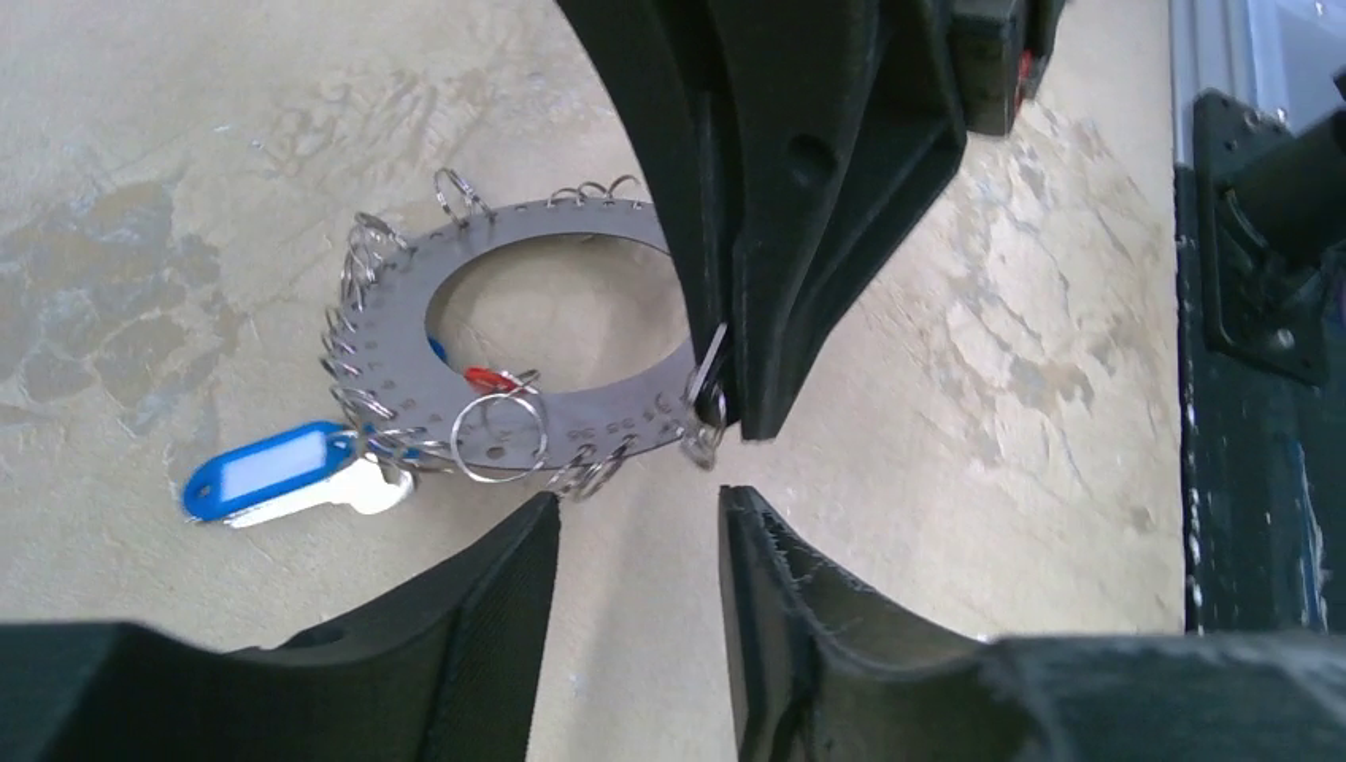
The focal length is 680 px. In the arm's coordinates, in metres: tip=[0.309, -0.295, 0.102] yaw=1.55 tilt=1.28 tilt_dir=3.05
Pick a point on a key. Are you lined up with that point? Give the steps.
Key: at (372, 484)
Where the gripper would land if lowered straight down: (593, 569)
Error right in the picture ~ -0.073 m
Error up in the picture ~ 0.022 m
Picture right, in the arm's axes = (cos(yaw), sin(yaw)) = (cos(1.55), sin(1.55)) = (0.021, 1.000)
Picture up, in the arm's axes = (-sin(yaw), cos(yaw)) = (-1.000, 0.021)
Move = error right * picture right + error up * picture up = -0.073 * (0.021, 1.000) + 0.022 * (-1.000, 0.021) = (-0.024, -0.073) m
Target = tip + move = (0.309, -0.295) + (-0.024, -0.073) = (0.285, -0.368) m
Length of the move = sqrt((-0.024)**2 + (-0.073)**2) = 0.077 m
Lined up (within 0.02 m)? 0.077 >= 0.02, so no
